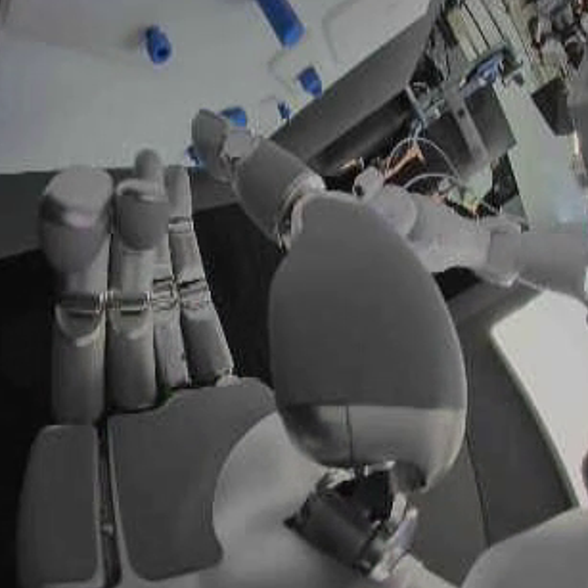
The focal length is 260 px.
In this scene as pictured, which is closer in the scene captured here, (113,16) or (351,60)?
(113,16)

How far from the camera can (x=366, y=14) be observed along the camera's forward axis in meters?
0.202

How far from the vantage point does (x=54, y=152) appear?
0.125m

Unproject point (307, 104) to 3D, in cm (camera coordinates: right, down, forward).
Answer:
(2.9, -23.2, 35.6)

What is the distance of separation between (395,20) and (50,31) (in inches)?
14.60

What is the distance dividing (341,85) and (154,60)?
1.188ft

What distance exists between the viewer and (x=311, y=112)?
0.413 meters

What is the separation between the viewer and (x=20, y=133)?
0.086 metres

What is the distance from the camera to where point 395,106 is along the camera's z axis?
1.236 meters

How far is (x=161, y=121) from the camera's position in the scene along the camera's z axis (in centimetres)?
19.0

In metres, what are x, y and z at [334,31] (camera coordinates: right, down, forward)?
(0.053, -0.210, 0.208)

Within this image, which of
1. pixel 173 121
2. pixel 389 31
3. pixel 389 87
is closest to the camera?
pixel 173 121

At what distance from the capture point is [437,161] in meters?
1.188

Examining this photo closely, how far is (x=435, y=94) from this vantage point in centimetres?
106.3

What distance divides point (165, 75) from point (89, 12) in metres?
0.081

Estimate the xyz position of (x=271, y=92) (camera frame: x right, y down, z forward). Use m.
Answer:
(-0.021, -0.187, 0.261)

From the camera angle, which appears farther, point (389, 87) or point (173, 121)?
point (389, 87)

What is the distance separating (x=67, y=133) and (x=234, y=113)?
0.172m

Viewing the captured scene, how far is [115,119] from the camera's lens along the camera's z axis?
0.147m

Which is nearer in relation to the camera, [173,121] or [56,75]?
[56,75]

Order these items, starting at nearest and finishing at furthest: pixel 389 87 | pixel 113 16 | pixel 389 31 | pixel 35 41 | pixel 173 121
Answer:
pixel 35 41
pixel 113 16
pixel 173 121
pixel 389 31
pixel 389 87

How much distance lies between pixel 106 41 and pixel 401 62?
53.4cm

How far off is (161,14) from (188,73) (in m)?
0.065
